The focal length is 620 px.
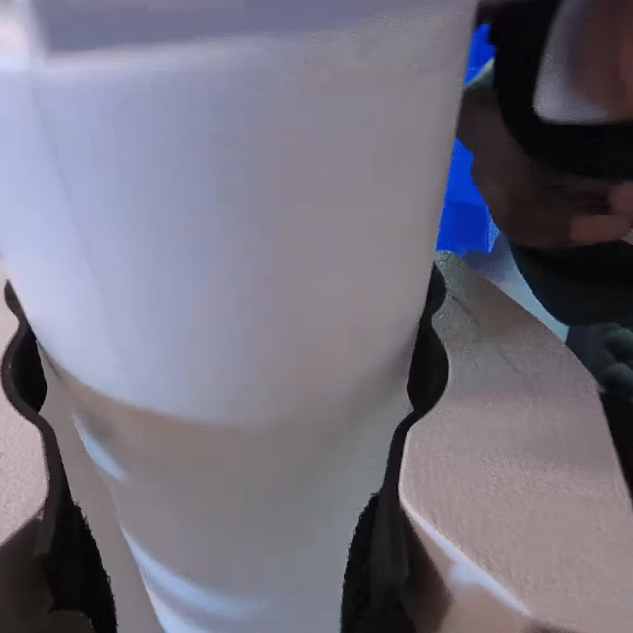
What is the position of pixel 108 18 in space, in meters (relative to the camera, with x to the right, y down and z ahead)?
(-0.014, -0.019, 0.038)

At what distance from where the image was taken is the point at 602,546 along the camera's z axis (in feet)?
0.239

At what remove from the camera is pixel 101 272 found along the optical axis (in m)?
0.066

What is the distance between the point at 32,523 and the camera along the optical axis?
0.218ft

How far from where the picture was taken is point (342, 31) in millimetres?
51

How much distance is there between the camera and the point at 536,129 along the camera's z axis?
0.294 feet

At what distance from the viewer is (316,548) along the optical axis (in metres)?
0.118

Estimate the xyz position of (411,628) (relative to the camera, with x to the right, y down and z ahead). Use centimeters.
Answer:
(0.8, 3.0, 6.2)

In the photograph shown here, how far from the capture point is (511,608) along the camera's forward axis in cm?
6.6

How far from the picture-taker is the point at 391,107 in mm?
60

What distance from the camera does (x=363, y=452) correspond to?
0.350 feet
